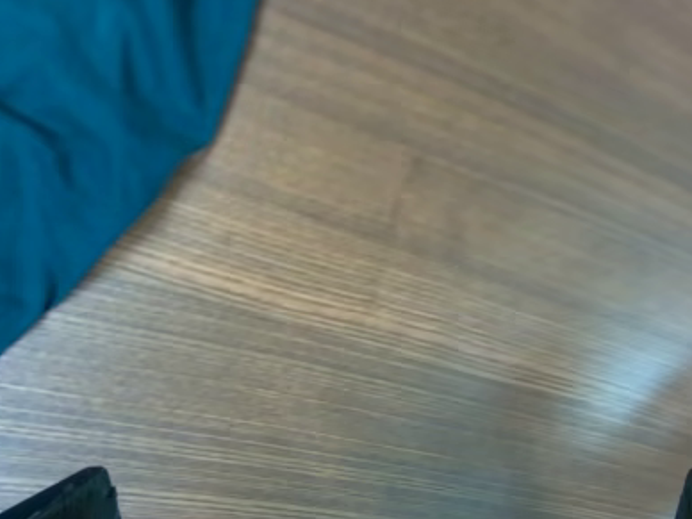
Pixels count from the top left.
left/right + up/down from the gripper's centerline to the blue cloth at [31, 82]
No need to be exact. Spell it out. fourteen centimetres left; five centimetres up
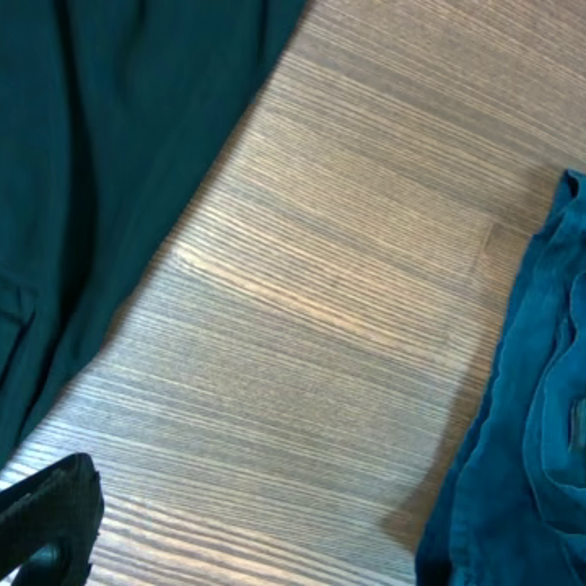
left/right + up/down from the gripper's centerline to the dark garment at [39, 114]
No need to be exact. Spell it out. fifteen centimetres left; four centimetres up
